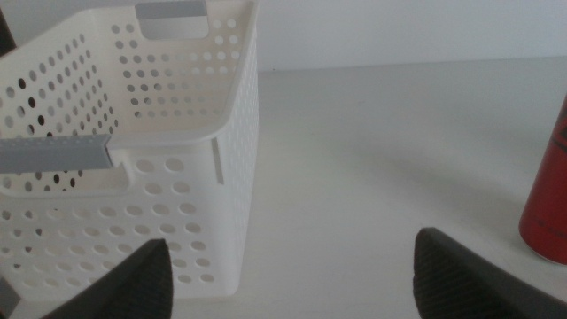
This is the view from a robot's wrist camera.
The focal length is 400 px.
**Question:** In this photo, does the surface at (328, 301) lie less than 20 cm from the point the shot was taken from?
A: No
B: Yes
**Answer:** A

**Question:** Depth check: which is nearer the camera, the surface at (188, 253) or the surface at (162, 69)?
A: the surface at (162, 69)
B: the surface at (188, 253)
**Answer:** B

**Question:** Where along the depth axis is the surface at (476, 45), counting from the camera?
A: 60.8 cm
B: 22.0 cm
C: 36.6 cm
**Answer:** A

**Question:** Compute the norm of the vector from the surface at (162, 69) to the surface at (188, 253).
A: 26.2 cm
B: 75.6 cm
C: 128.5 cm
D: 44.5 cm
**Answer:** A

